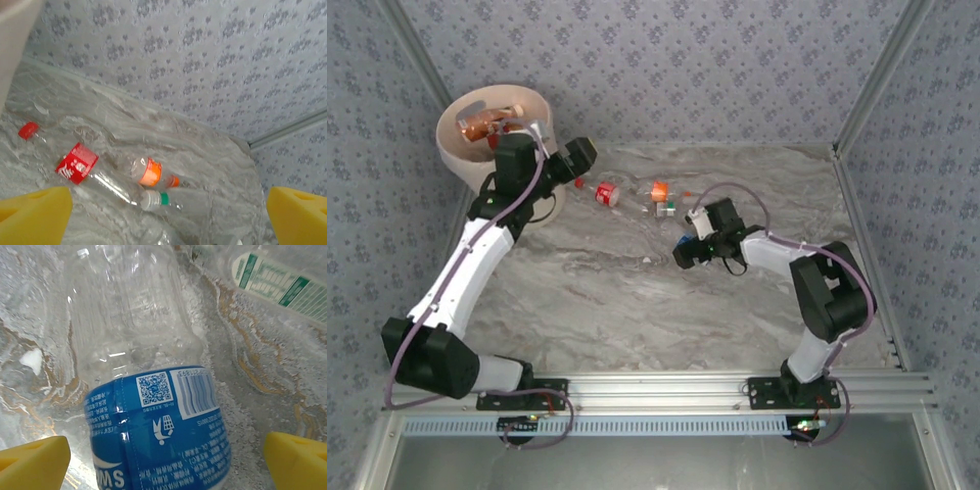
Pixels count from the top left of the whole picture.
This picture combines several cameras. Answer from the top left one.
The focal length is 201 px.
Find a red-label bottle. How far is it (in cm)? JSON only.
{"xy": [77, 163], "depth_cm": 32.5}
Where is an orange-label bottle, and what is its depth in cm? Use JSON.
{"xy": [151, 172], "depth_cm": 41.6}
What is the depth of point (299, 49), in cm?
48.1
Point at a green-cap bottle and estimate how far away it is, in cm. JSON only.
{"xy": [162, 198], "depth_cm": 41.0}
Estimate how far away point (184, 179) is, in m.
0.538
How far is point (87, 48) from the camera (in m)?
0.436
